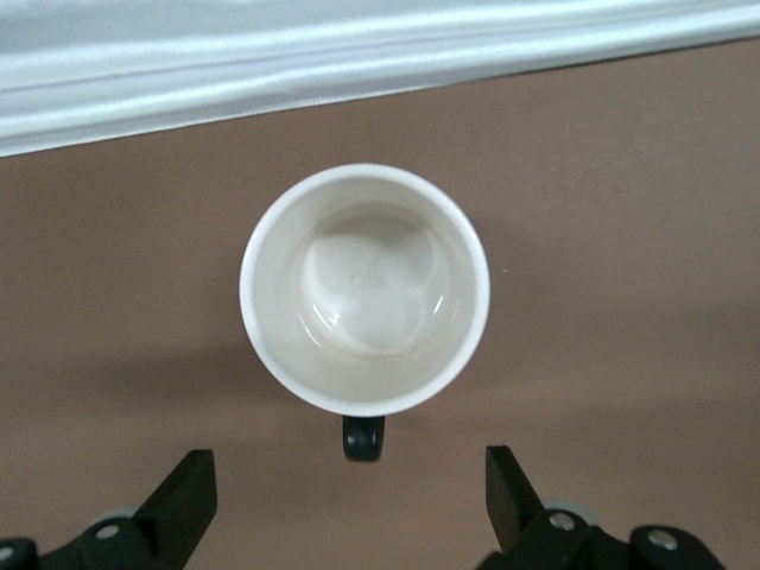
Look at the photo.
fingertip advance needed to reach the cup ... 0.09 metres.
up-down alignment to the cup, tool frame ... Up: 0.05 metres.
